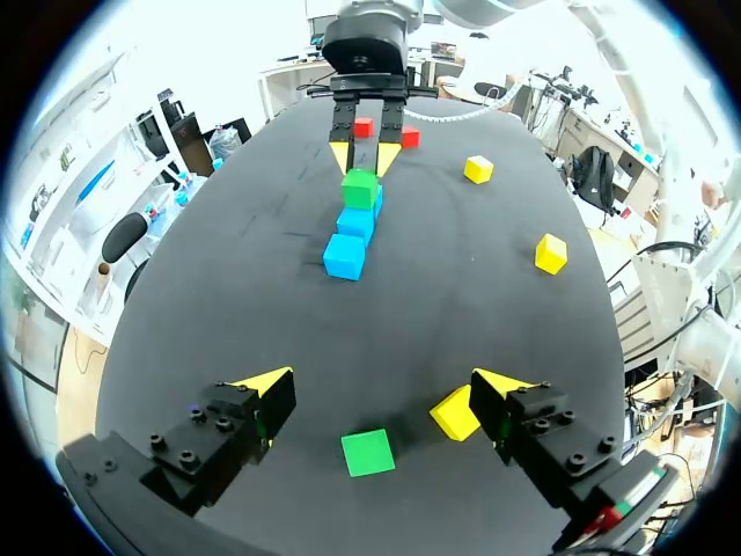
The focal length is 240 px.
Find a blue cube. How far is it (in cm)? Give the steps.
Location: (343, 254)
Endpoints: (340, 277), (348, 235)
Size in pixels = sqrt((348 - 340)^2 + (277 - 235)^2) = 43 px
Physical size: about 4.0 cm
Depth = focal length * physical size / size in pixels = 240 * 4.0 / 43 = 22.3 cm
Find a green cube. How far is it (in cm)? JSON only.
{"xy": [366, 451], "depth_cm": 13.2}
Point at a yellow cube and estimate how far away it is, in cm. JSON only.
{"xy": [551, 255], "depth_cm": 22.1}
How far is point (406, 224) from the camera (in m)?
0.275
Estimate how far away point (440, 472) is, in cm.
14.4
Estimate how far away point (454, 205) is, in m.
0.294
